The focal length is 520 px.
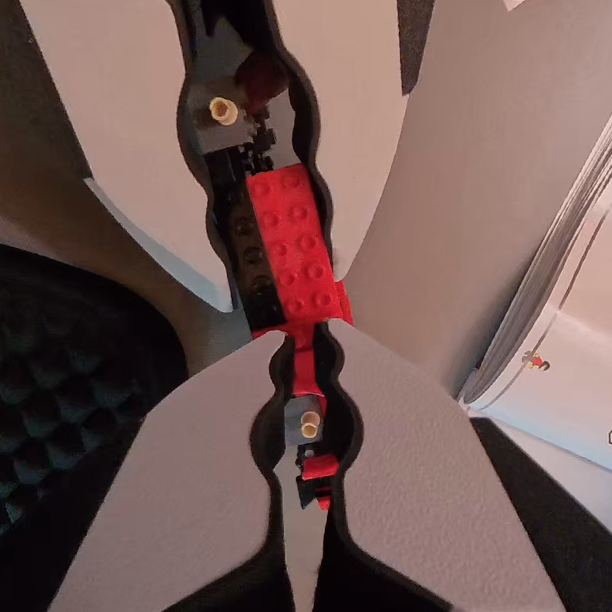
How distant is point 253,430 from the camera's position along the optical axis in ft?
0.298

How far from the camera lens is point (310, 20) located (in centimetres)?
11.6

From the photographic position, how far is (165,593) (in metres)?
0.062

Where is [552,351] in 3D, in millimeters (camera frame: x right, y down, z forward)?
(93, 19, 193)

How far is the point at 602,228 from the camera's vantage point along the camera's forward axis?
0.198m

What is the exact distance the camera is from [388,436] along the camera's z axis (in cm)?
8.9

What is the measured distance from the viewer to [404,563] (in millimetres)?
65

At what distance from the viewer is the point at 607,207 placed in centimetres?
19.9

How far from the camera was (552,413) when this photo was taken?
0.657 ft

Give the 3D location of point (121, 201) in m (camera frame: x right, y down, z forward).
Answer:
(-0.042, -0.022, 0.126)

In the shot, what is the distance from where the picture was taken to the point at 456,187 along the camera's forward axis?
203 mm

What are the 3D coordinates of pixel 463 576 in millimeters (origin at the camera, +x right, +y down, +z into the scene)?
(21, 36, 64)
